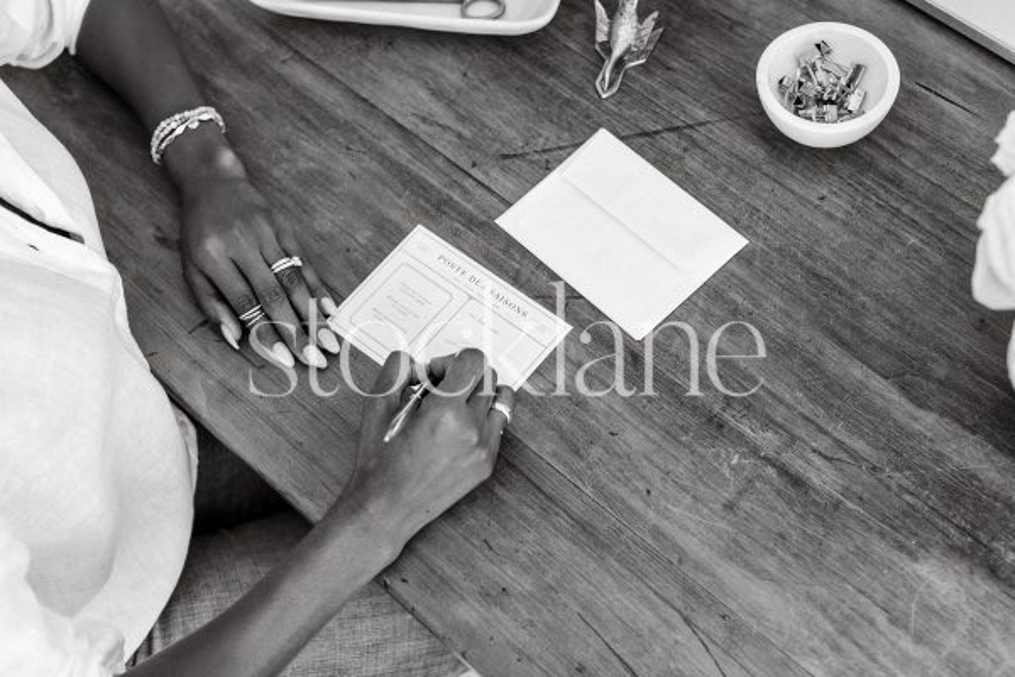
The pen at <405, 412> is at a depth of 3.9 ft.
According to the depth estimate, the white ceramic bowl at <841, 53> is 4.1 ft from the camera.
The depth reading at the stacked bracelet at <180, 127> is 4.2 ft.
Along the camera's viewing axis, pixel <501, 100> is 4.3 ft out.
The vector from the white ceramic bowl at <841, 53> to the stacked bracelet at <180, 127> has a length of 1.8 ft.
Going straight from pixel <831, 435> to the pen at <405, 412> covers 1.1 ft.
